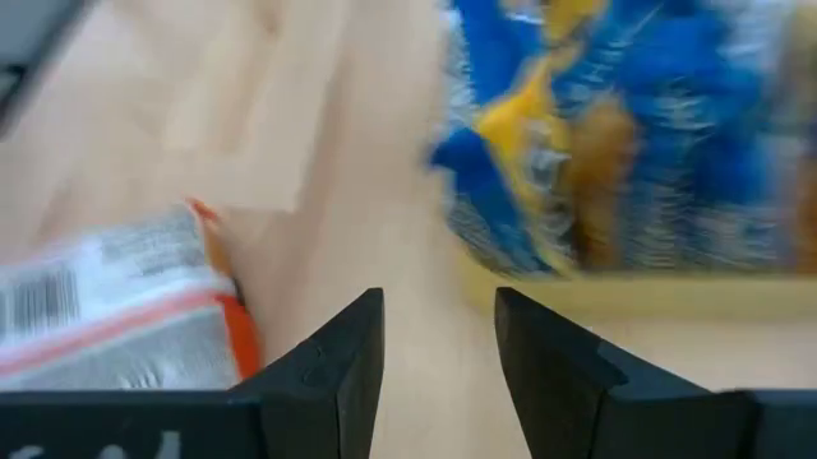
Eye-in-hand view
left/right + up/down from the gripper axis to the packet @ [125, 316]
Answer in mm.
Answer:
Go 119 mm to the left and 31 mm down.
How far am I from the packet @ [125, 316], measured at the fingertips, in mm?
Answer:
Distance is 130 mm.
